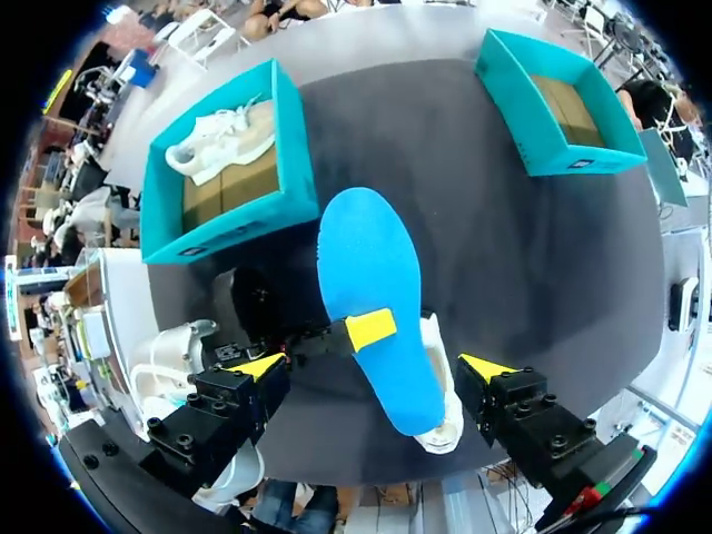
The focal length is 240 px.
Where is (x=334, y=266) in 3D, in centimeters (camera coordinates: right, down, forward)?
(-3.3, -0.6, 20.1)

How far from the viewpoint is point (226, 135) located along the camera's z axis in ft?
1.040

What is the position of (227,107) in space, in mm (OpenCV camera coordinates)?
(-296, -341, 319)

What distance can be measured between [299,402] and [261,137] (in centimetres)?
53.3

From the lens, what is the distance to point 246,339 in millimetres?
164

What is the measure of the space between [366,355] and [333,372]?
0.249 metres

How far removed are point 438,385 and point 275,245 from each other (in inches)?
14.11

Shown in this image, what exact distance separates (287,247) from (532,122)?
0.499 m

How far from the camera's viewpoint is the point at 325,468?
42.1 cm

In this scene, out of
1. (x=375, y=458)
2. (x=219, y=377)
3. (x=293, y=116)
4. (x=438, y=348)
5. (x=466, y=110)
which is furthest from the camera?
(x=375, y=458)

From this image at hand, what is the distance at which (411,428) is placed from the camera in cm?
20.3

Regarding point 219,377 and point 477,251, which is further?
point 477,251

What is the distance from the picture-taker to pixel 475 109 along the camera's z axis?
358 mm

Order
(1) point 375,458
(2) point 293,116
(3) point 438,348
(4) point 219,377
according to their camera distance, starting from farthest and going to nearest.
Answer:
(1) point 375,458, (2) point 293,116, (3) point 438,348, (4) point 219,377

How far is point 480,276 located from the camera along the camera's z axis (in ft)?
1.233

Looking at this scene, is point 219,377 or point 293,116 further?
point 293,116

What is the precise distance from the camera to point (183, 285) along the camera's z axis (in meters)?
0.440

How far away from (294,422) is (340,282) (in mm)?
417

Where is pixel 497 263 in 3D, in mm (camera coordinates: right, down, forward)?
(221, -18, 371)

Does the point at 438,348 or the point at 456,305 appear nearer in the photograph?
the point at 438,348

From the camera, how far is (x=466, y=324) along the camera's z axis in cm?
38.1

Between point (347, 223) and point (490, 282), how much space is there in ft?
0.950

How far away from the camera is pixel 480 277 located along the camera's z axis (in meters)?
0.376
